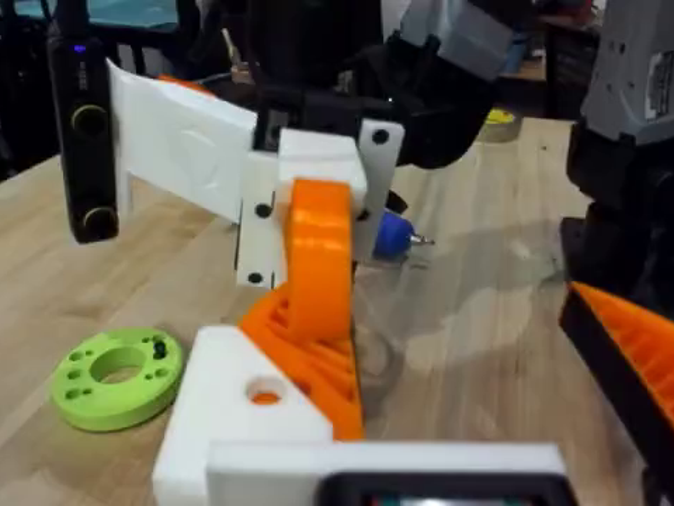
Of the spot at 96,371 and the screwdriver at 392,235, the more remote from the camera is the screwdriver at 392,235.
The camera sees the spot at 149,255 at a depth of 520mm.
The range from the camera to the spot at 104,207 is 303mm.
